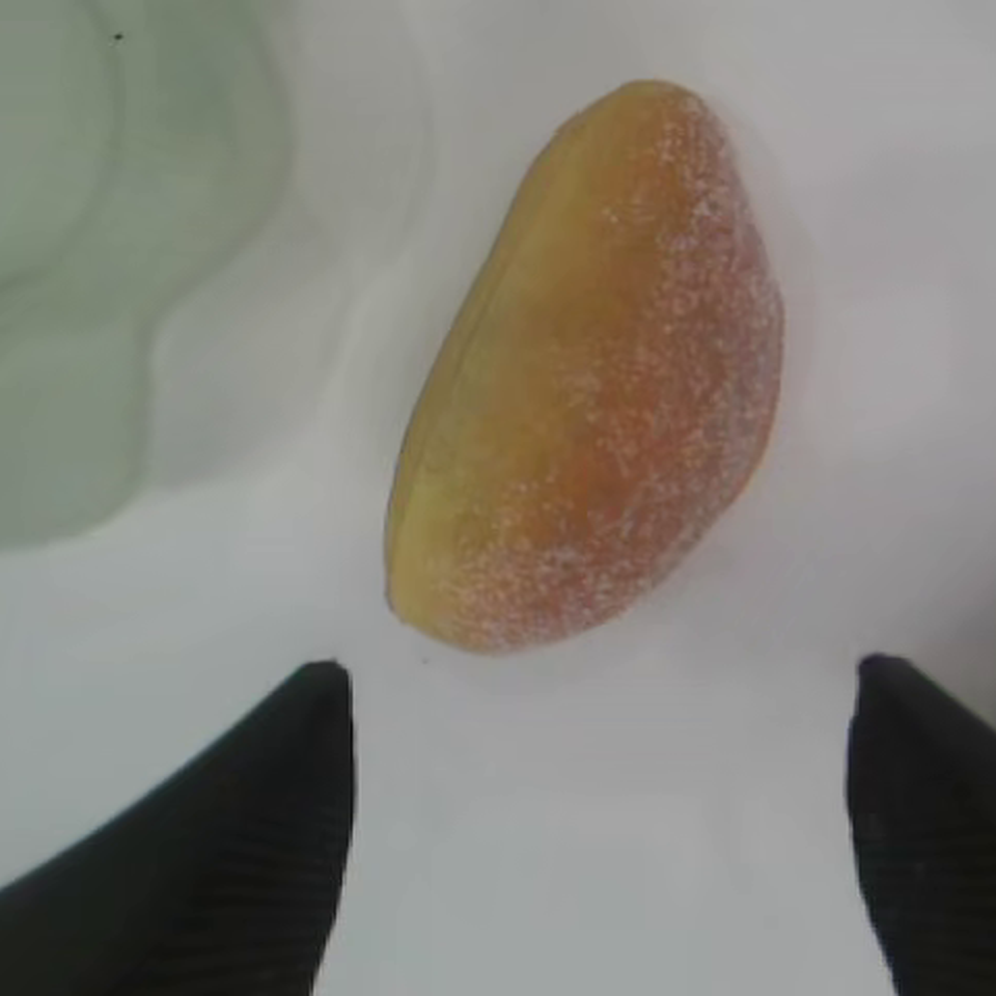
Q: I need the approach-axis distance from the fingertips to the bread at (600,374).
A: Approx. 6.6 cm.
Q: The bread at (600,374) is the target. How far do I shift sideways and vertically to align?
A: Right by 0.1 cm, up by 2.5 cm.
